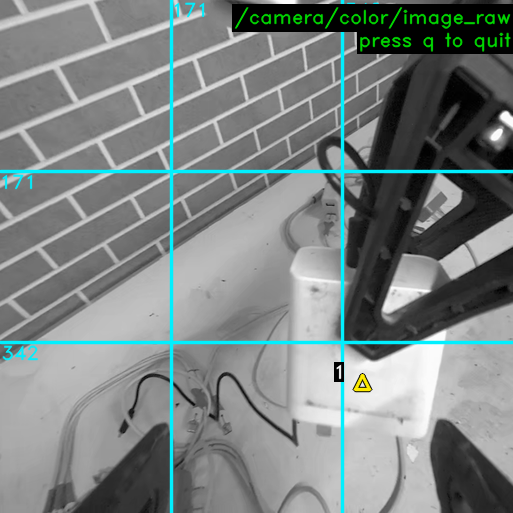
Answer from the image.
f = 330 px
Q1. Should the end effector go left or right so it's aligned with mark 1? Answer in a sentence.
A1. The side of the gripper that mark 1 is on is the right.

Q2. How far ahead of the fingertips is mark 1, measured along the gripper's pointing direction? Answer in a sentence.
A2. The axial distance from the jaws to mark 1 is 21 millimeters.

